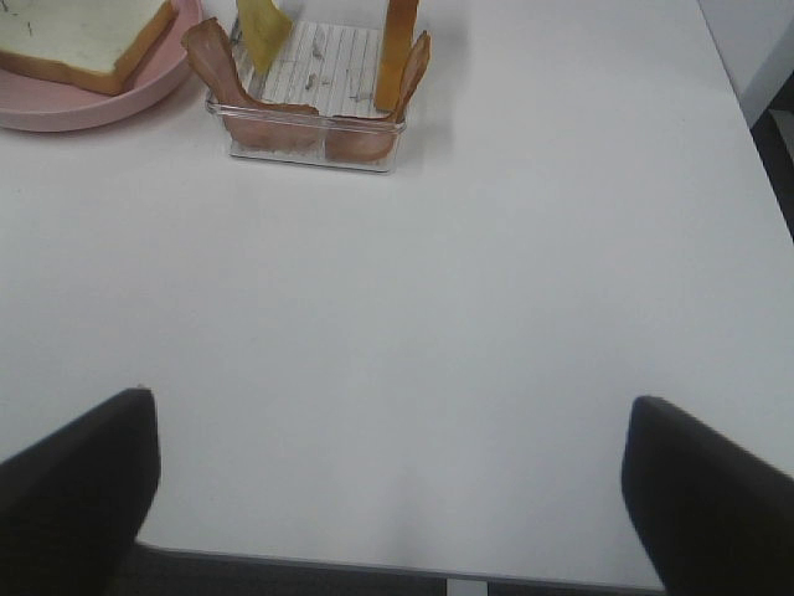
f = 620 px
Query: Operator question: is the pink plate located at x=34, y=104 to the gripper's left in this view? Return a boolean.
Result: True
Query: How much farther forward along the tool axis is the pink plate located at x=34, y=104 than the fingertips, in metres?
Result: Roughly 0.365 m ahead of the tips.
